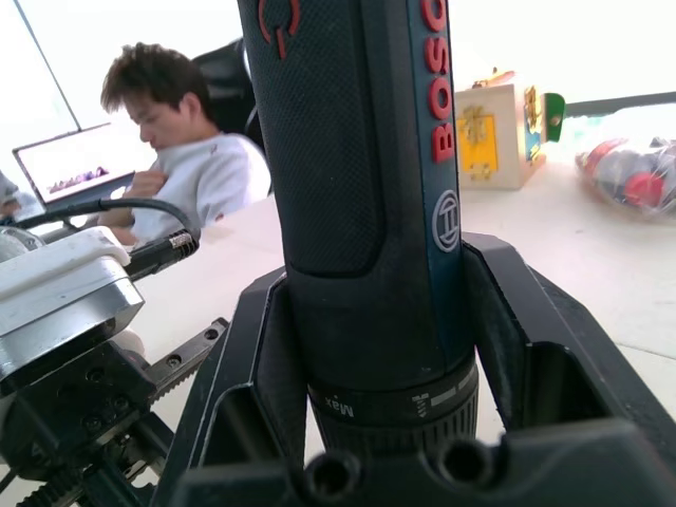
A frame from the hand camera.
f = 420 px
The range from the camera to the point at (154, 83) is 0.917 metres.
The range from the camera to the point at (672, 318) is 0.282 metres.
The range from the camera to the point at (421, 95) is 0.065 metres.
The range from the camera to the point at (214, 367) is 0.065 metres.
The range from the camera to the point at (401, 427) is 0.081 metres.
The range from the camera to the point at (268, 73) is 0.067 metres.
